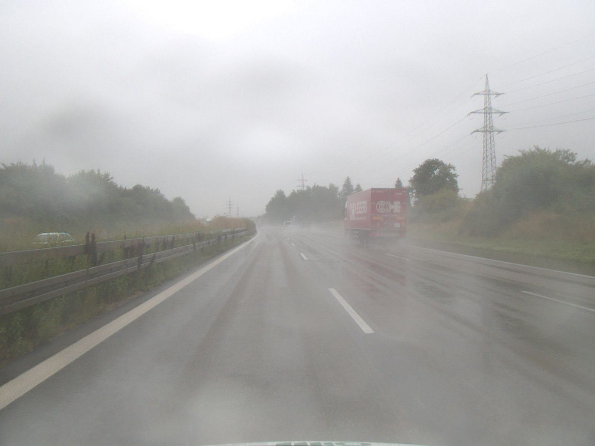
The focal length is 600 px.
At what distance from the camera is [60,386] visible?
586cm

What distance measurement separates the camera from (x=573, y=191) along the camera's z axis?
39531 mm

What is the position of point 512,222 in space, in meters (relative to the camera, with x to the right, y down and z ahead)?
(16.30, -0.02, 45.78)

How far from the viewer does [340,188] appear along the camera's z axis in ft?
141

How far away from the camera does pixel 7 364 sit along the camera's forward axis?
6.67 metres

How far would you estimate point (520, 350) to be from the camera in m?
7.40

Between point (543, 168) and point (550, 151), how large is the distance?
17.3 feet

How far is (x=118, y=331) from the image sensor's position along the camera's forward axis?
28.4 ft

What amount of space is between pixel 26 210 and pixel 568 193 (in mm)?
58589

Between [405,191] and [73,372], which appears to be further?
[405,191]

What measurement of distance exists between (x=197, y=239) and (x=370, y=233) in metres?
19.2

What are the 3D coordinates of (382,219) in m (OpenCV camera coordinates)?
(5.99, -0.21, 42.69)

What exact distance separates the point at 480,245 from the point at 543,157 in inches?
403

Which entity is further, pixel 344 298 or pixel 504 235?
pixel 504 235

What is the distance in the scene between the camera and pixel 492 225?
161 feet

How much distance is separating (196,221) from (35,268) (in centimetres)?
2719

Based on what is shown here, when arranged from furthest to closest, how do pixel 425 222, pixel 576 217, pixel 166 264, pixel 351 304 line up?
pixel 425 222 → pixel 576 217 → pixel 166 264 → pixel 351 304

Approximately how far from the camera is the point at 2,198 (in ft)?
214

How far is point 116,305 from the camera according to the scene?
11660 mm

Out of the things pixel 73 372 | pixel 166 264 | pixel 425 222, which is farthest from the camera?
pixel 425 222

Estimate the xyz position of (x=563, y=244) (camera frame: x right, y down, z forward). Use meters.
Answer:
(14.93, 1.13, 33.78)

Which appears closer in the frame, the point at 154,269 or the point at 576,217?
the point at 154,269

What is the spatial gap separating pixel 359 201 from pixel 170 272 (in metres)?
26.9
